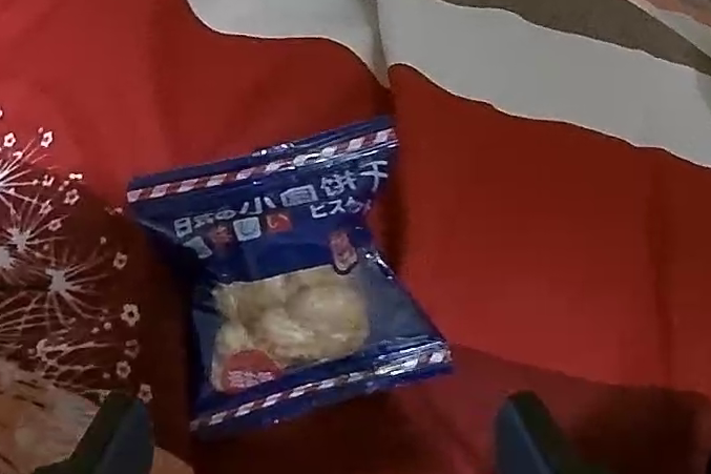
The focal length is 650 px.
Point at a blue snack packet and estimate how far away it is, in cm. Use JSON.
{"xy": [305, 321], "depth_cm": 18.7}
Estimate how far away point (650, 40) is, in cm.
28.0
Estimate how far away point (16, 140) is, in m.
0.213
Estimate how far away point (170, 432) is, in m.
0.176
